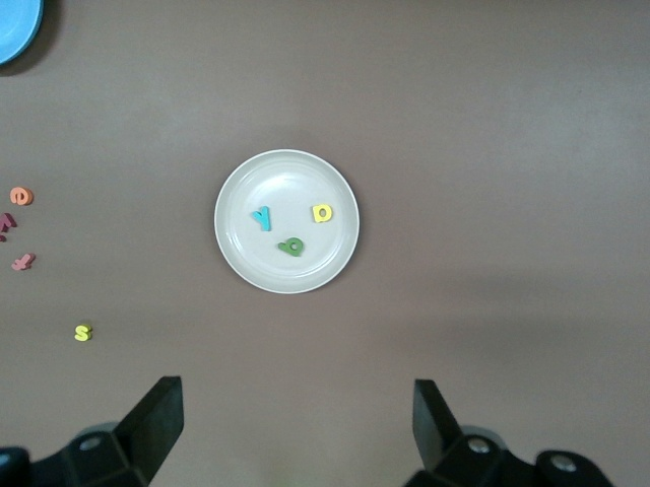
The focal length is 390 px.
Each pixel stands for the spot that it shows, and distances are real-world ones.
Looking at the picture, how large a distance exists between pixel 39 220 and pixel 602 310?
836 millimetres

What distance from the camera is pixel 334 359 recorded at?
1.941ft

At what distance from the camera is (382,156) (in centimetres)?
54.3

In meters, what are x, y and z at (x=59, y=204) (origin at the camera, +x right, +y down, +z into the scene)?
(-0.391, -0.059, 0.568)

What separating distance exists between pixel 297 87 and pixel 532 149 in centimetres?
33.4

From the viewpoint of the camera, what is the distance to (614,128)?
528 mm

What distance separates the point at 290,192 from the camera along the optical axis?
1.801ft

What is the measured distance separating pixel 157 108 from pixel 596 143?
0.606 metres

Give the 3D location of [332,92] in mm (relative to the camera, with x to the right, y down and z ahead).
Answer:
(7, -207, 532)

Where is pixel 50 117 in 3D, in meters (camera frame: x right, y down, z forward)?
(-0.391, -0.181, 0.549)

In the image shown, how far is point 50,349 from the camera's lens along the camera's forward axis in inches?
23.88

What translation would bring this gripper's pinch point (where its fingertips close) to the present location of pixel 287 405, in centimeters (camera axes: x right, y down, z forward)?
(-5.1, 18.9, 44.3)

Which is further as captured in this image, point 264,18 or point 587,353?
point 587,353

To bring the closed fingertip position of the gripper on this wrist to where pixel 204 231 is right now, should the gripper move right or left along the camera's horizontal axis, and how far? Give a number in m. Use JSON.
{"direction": "left", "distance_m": 0.167}

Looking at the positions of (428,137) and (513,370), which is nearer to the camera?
(428,137)

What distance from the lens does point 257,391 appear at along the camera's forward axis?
0.605 metres

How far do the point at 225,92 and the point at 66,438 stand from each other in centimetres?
60.3

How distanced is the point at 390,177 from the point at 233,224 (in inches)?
9.07

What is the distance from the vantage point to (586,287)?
563 millimetres

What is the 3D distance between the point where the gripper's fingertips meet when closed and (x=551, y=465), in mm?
95

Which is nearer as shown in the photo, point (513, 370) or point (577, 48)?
point (577, 48)

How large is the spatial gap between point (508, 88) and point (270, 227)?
375 millimetres

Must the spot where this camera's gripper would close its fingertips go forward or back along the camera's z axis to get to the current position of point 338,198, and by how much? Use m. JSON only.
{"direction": "forward", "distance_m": 0.377}

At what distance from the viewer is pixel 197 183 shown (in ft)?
1.829

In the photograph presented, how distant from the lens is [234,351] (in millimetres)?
596
